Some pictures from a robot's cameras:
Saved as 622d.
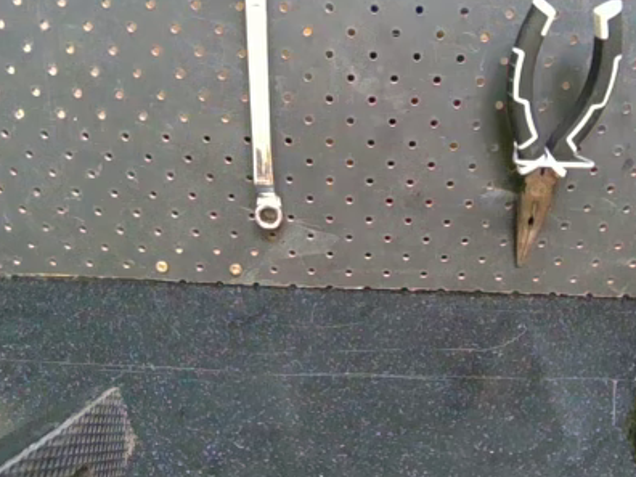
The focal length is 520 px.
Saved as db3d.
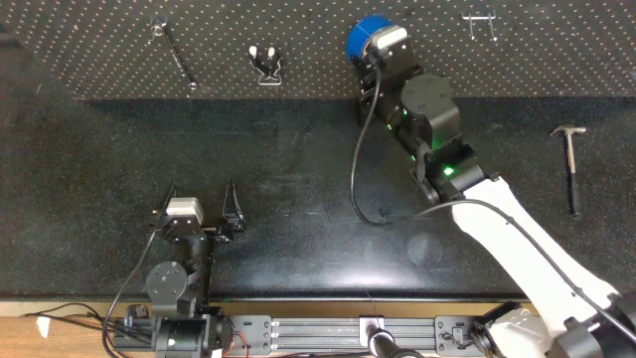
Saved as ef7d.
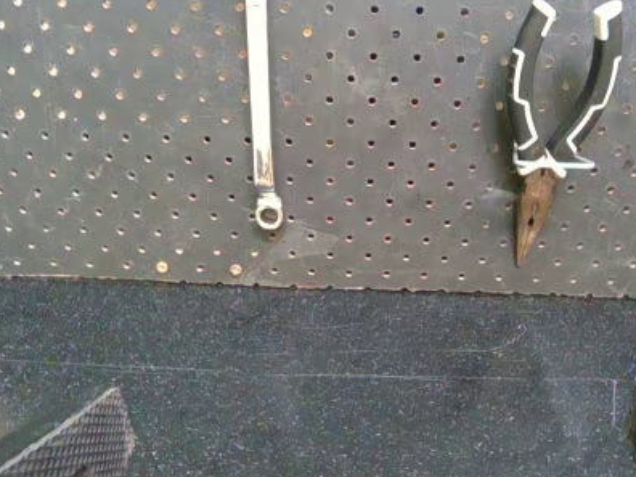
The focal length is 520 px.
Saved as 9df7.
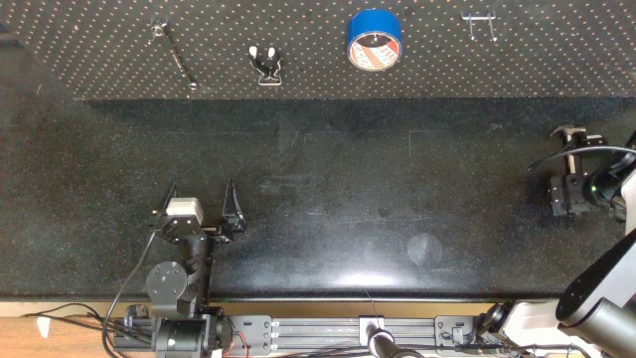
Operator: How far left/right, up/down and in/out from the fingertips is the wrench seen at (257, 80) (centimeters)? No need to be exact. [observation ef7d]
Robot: 8 cm to the left, 1 cm up, 24 cm forward.
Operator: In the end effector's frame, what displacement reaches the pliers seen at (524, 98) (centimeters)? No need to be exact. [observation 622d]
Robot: 7 cm to the right, 1 cm up, 23 cm forward.
